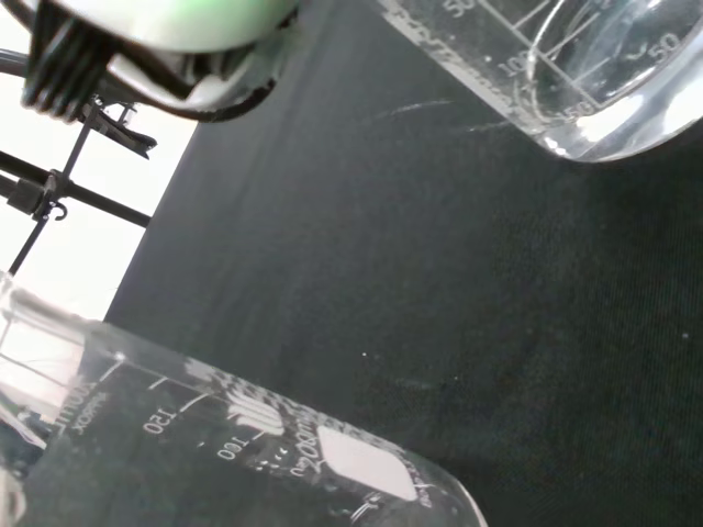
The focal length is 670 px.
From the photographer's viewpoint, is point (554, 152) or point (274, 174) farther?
point (274, 174)

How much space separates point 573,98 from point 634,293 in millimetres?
42

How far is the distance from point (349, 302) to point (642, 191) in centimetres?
10.8

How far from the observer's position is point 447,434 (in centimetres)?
15.6

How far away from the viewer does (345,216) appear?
26.4 cm

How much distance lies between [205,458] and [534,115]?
0.326ft

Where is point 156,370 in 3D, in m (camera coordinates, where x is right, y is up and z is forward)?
(-0.030, -0.016, 0.104)

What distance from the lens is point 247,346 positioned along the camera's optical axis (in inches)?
11.13

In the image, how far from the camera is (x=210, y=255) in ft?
1.310

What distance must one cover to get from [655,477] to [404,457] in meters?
0.044

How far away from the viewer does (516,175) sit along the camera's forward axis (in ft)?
0.599

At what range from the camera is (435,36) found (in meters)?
0.135

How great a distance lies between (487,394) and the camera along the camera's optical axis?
15.2 centimetres

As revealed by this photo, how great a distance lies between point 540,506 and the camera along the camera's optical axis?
0.416 ft

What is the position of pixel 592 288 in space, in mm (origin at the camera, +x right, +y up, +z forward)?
(50, -5, 141)

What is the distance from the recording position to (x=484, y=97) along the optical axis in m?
0.151

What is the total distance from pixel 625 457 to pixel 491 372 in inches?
1.60

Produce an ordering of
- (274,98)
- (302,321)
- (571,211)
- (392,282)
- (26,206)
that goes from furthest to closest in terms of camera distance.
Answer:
1. (26,206)
2. (274,98)
3. (302,321)
4. (392,282)
5. (571,211)

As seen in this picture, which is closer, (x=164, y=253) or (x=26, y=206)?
(x=164, y=253)

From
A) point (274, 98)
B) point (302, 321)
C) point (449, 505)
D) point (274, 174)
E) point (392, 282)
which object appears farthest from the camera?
point (274, 98)

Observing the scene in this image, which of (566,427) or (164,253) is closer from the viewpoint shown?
(566,427)

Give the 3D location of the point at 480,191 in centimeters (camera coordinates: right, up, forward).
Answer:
(3.6, 2.1, 19.3)

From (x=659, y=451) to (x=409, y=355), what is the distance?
0.262 ft
